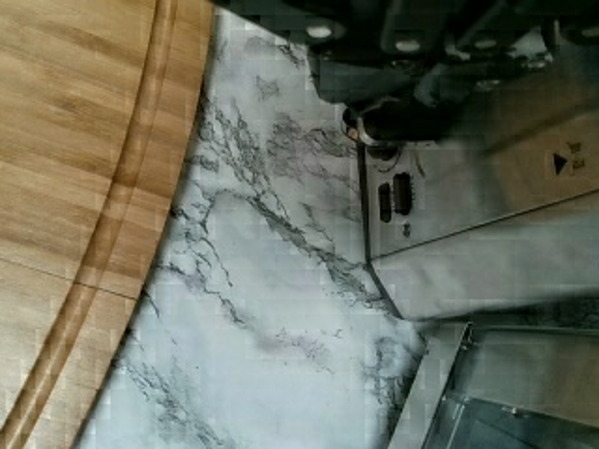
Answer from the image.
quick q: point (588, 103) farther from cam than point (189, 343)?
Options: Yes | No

No

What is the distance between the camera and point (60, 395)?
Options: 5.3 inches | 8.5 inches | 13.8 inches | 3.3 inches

8.5 inches

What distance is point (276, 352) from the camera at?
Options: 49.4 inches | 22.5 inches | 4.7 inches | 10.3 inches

10.3 inches

